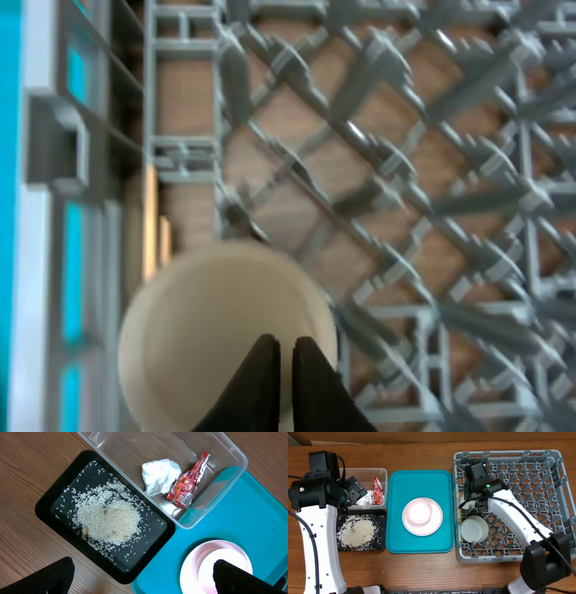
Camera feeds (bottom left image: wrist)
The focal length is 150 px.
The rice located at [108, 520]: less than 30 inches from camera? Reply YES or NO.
YES

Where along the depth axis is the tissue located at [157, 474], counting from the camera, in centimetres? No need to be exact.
Somewhere near 32 centimetres.

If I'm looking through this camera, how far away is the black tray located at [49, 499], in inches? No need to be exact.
Its depth is about 13 inches.

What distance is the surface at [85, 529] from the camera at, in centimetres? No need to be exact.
The depth is 35 centimetres.

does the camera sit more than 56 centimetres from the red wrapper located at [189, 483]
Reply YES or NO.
NO

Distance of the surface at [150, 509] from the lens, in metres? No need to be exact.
Roughly 0.36 metres.

